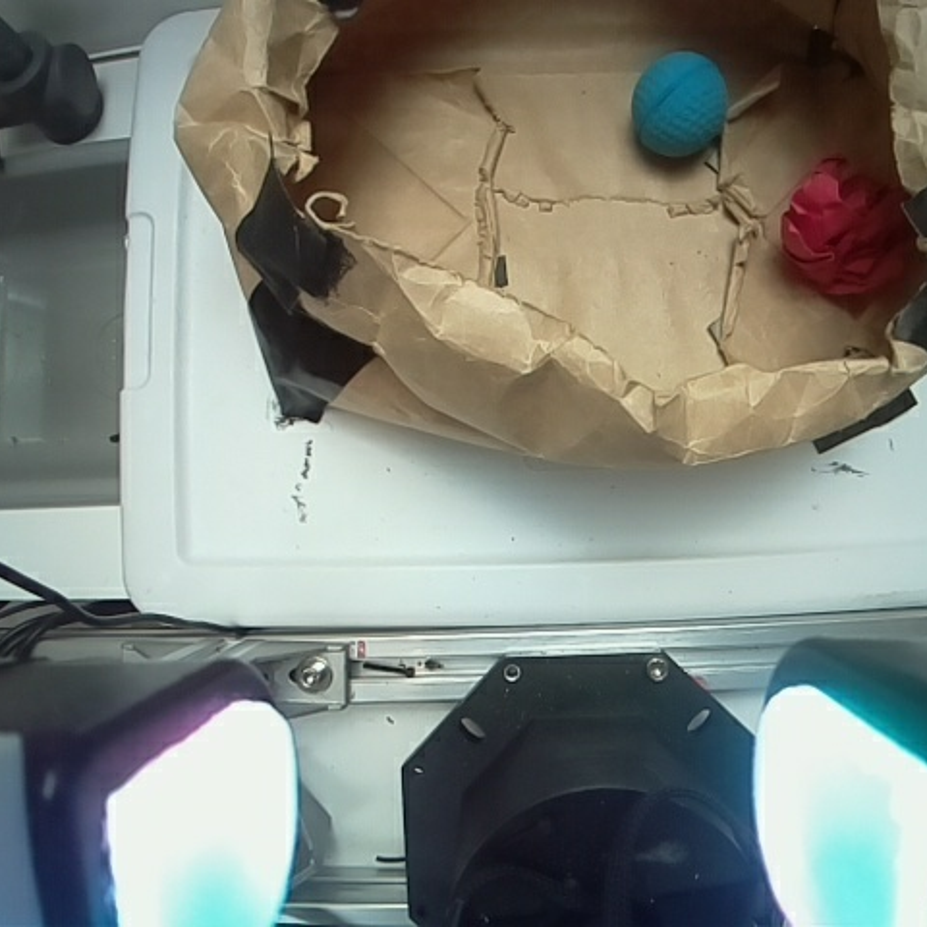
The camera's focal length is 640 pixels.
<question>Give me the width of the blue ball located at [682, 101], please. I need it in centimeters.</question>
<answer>4.0 centimeters.</answer>
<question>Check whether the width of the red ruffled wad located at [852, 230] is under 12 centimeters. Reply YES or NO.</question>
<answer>YES.</answer>
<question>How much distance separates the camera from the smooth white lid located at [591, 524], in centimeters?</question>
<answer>27.7 centimeters.</answer>
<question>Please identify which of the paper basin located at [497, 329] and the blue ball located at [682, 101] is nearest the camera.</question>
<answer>The paper basin.</answer>
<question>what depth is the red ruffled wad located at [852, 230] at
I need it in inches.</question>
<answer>10.0 inches.</answer>
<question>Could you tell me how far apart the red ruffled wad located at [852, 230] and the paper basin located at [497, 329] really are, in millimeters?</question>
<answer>173 millimeters.</answer>
